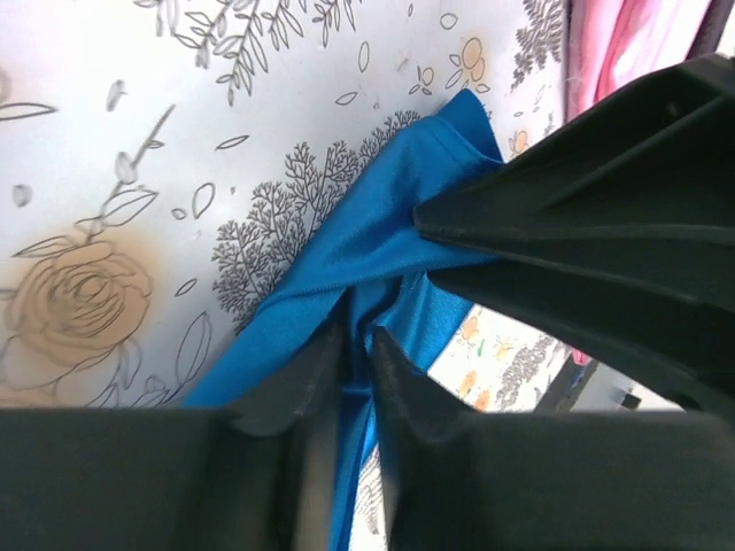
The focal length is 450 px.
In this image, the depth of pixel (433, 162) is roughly 14 centimetres.
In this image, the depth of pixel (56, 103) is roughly 8 centimetres.
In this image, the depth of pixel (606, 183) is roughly 11 centimetres.
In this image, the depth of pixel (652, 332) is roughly 11 centimetres.
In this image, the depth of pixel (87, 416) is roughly 3 centimetres.
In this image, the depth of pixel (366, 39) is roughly 12 centimetres.
